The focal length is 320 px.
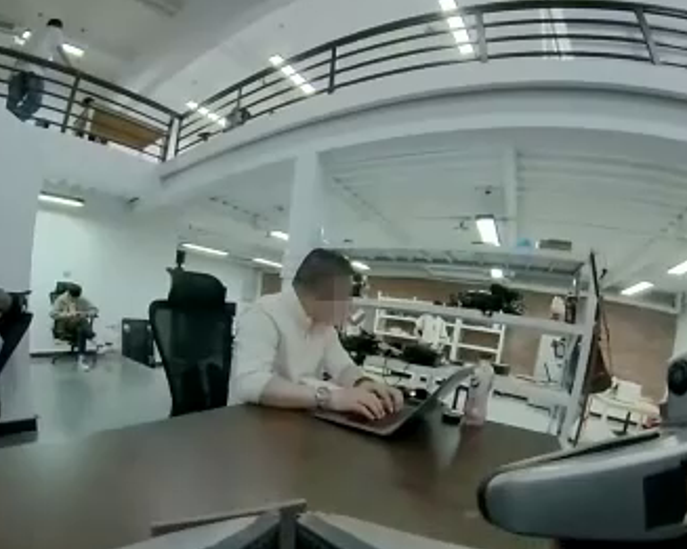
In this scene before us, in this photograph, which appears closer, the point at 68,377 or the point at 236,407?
the point at 236,407

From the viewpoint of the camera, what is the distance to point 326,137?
261.5 centimetres

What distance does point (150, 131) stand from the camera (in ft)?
12.107

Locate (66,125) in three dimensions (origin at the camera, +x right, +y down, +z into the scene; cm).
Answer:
(-298.5, -192.6, 280.4)

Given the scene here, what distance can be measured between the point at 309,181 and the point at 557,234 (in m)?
3.086

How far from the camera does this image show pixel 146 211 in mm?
4598

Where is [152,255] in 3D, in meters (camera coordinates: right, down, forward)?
(-3.044, -0.435, 4.652)

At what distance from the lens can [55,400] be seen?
1962 millimetres

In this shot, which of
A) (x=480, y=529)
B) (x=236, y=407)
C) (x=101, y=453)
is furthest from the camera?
(x=236, y=407)

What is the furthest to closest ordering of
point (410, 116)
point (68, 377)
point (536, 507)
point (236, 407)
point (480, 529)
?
point (68, 377)
point (410, 116)
point (236, 407)
point (480, 529)
point (536, 507)

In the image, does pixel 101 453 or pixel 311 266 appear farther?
pixel 311 266

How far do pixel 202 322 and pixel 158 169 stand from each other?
3.446 metres

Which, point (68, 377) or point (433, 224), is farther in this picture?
point (433, 224)

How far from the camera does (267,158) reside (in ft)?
9.527

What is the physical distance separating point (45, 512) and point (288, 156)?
9.485 feet

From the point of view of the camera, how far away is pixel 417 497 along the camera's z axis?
1.346ft

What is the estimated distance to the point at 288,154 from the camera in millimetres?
2786

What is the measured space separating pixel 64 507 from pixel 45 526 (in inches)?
1.69

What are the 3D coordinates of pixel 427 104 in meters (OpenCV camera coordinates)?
(0.603, -1.213, 2.247)

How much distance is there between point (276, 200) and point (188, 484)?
4.300 meters

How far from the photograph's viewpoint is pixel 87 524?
21.3 cm

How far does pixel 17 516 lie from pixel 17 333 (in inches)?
66.18

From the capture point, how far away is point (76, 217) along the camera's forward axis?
3.572m
